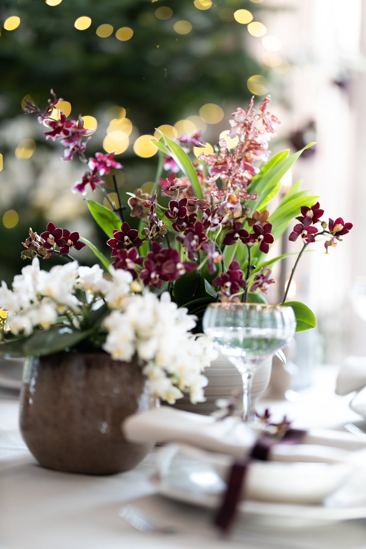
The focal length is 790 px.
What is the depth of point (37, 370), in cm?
82.9
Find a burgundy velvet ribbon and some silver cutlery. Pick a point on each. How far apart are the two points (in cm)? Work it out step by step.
Burgundy velvet ribbon: pixel (242, 471), depth: about 68.1 cm
Silver cutlery: pixel (143, 520), depth: about 71.2 cm
Offset across the image: about 10.0 cm
Depth offset = 71.2 - 68.1 = 3.1 cm
Distance = sqrt(offset across the image^2 + depth offset^2) = sqrt(10.0^2 + 3.1^2) = 10.5 cm
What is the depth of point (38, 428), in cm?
82.0
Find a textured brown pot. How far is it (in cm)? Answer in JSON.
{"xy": [81, 411], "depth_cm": 80.5}
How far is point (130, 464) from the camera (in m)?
0.84
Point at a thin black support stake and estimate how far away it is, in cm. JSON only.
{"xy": [119, 196], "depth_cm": 103.9}
